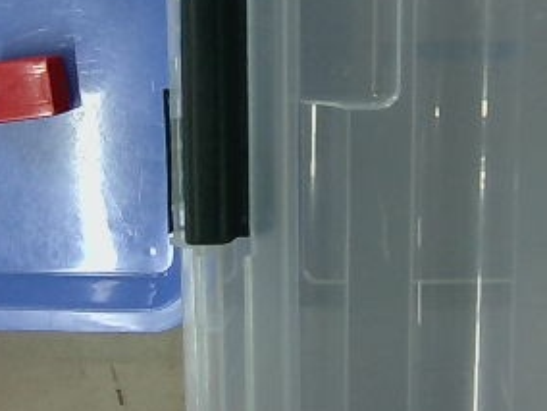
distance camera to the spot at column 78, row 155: 494 millimeters
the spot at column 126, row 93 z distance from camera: 486 millimeters
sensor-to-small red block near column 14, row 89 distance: 458 millimeters
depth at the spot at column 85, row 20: 479 millimeters
